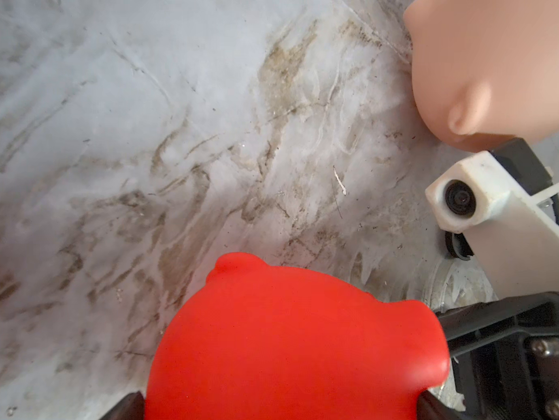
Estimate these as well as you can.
My fingers reach the red piggy bank seen at 292,371 once I move 0.3 centimetres to the right, 2.2 centimetres up and 0.6 centimetres back.
In the gripper's frame, the peach piggy bank seen at 521,65 sits relative to its pointing line, up or down, at 10.3 centimetres up.
I need to move sideways to line up with the peach piggy bank seen at 521,65, and the move is 11.6 centimetres to the right.
The camera sees the peach piggy bank seen at 521,65 at a depth of 13.1 centimetres.
